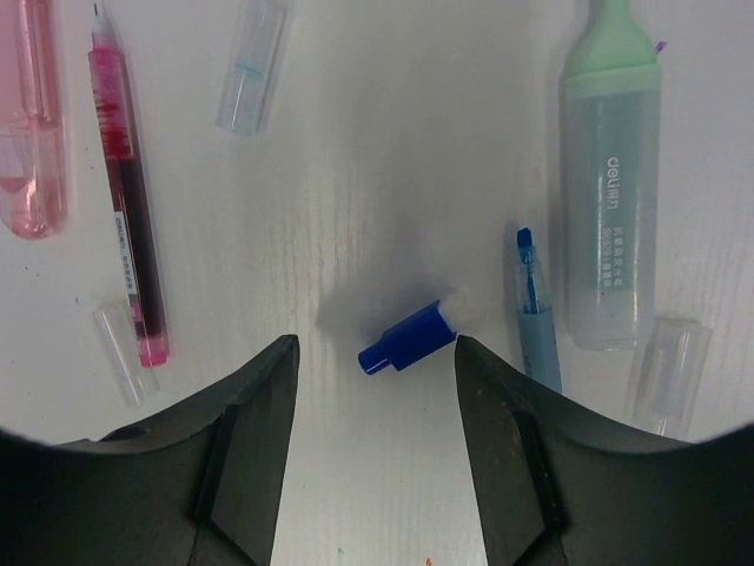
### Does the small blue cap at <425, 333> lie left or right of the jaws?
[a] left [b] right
b

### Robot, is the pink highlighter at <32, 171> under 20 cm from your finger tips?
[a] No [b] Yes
b

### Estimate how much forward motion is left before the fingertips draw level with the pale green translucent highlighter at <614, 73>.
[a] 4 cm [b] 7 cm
a

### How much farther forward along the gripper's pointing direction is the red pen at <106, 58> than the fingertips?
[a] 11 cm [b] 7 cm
b

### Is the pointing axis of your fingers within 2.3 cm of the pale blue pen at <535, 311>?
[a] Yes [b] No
b

